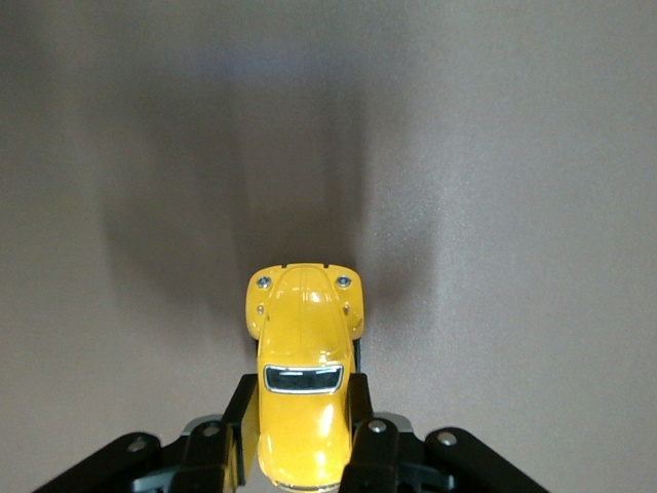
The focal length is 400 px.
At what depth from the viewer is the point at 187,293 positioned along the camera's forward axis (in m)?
0.171

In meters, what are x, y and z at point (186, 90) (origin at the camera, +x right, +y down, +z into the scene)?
(-0.056, -0.061, 0.153)

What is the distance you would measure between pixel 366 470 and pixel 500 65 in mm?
143

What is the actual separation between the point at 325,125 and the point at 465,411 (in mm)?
139

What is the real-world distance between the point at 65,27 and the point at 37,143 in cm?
4.6

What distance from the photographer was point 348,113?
6.01 inches

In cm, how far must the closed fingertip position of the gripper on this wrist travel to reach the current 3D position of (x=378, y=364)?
3.5

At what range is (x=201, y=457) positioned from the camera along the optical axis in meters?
0.099

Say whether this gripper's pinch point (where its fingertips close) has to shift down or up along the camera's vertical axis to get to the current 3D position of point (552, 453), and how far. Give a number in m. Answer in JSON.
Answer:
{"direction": "down", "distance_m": 0.036}

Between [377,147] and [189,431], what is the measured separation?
12.0 cm

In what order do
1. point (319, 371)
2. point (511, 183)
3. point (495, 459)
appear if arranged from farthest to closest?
point (511, 183) → point (319, 371) → point (495, 459)

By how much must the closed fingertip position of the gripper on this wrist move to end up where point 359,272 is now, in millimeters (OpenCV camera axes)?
(23, -49, 3)

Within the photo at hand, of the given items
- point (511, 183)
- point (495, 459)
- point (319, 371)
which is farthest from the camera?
point (511, 183)

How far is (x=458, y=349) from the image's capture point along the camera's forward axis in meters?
0.173

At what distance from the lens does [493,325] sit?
0.170 meters

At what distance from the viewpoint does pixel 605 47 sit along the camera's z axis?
0.145 m

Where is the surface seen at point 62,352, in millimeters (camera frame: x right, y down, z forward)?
(-123, 48, 180)

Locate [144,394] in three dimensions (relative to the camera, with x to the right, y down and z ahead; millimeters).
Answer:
(-87, 68, 183)

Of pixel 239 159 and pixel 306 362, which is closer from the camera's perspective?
pixel 306 362

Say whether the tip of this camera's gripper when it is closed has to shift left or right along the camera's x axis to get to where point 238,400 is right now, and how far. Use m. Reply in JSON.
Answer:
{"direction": "left", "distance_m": 0.021}

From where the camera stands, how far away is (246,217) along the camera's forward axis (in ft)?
0.533

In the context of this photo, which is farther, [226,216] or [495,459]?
[226,216]

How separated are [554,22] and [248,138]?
0.121 m

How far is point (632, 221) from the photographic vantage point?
158 millimetres

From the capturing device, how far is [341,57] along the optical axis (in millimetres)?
148

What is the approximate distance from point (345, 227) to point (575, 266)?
0.097 metres

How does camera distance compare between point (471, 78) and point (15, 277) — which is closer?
point (471, 78)
